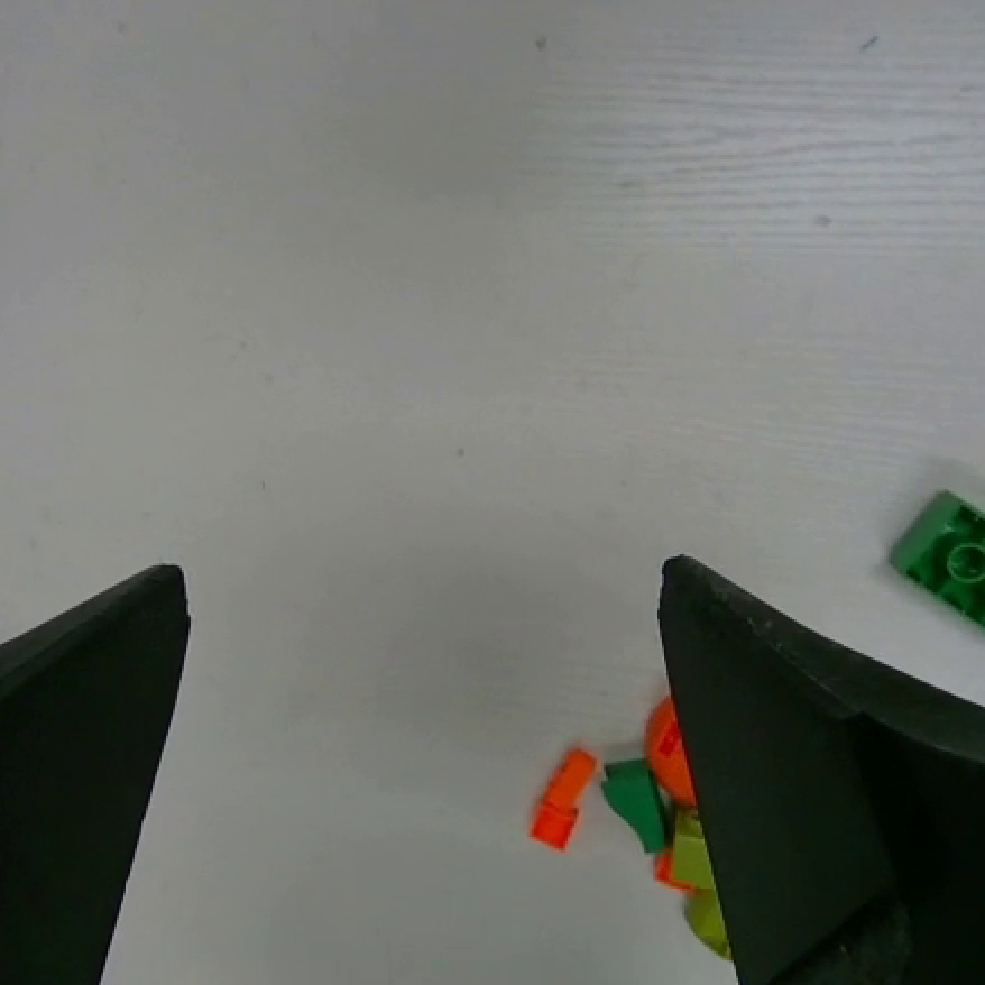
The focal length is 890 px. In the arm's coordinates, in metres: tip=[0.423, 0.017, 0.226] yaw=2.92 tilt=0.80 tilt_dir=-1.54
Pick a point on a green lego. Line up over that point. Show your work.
Green lego: pixel (979, 568)
Going straight down, the gripper lands at: (572, 459)
Error right in the image ~ 0.137 m
Error up in the image ~ -0.033 m
Image right, in the arm's axes = (cos(yaw), sin(yaw)) = (cos(2.92), sin(2.92)) = (-0.976, 0.220)
Image up, in the arm's axes = (-sin(yaw), cos(yaw)) = (-0.220, -0.976)
Move = error right * image right + error up * image up = 0.137 * (-0.976, 0.220) + (-0.033) * (-0.220, -0.976) = (-0.126, 0.062) m
Target = tip + move = (0.423, 0.017) + (-0.126, 0.062) = (0.297, 0.079) m
Length of the move = sqrt((-0.126)**2 + 0.062**2) = 0.140 m
Lined up before the move (within 0.02 m)? 0.140 >= 0.02, so no
